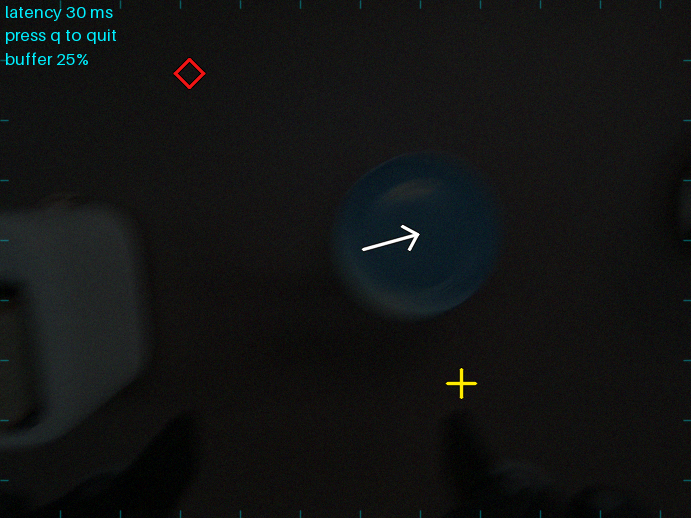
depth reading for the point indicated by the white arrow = 52.3 cm
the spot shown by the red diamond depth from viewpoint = 49.4 cm
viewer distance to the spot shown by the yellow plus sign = 56.3 cm
